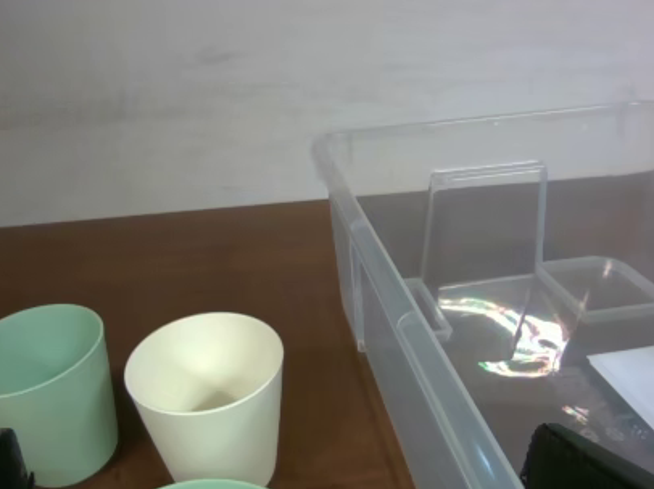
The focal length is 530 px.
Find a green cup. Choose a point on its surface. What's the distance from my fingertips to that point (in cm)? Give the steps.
Where the fingertips would meet: at (276, 454), depth: about 9.5 cm
Green cup: at (2, 375), depth: about 30.2 cm
Ahead = object depth - fingertip depth = 30.2 - 9.5 = 20.7 cm
Right of the fingertips: about -16.1 cm
Down from the fingertips: about 2.8 cm
Distance = sqrt(ahead^2 + right^2 + down^2) = sqrt(20.7^2 + (-16.1)^2 + 2.8^2) = 26.4 cm
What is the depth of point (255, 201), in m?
0.636
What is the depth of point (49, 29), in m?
0.538
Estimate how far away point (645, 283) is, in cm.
41.9
